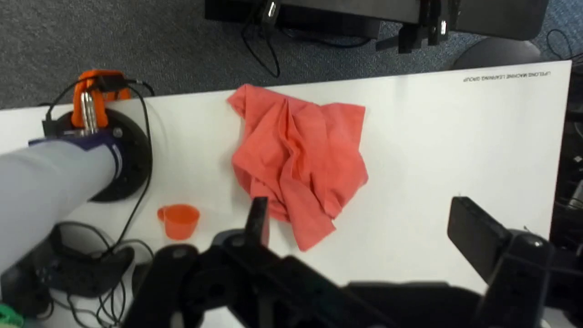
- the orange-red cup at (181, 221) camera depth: 56.5 cm
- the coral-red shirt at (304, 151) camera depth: 48.7 cm
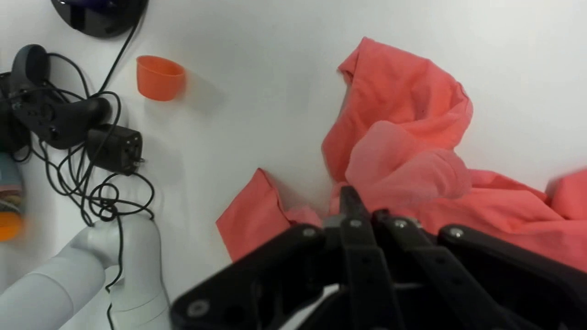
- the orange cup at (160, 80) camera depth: 41.7 cm
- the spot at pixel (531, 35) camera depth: 34.3 cm
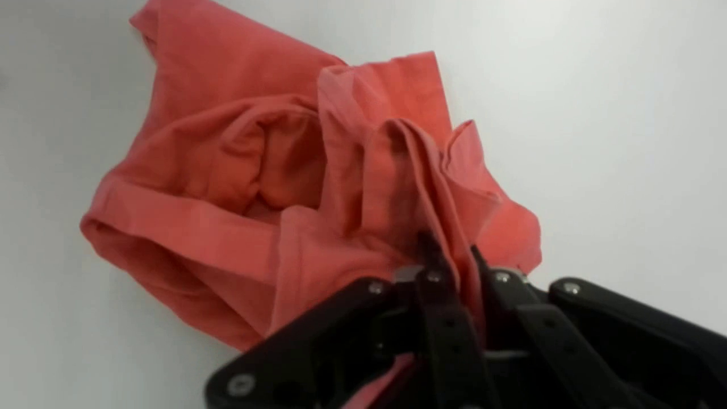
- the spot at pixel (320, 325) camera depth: 10.3 cm
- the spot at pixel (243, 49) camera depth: 25.8 cm
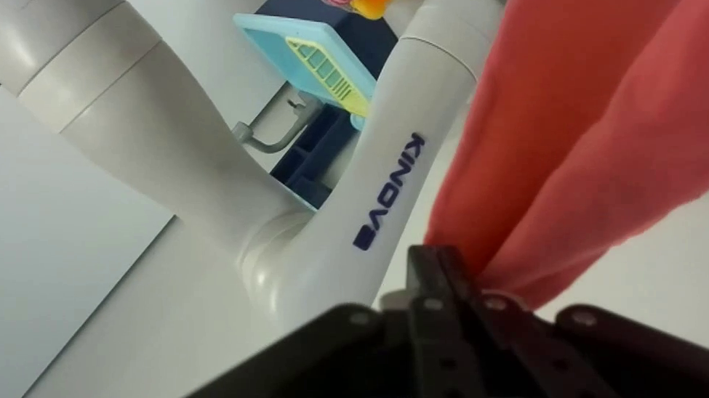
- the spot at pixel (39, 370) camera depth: 154.6 cm
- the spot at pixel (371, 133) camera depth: 40.5 cm
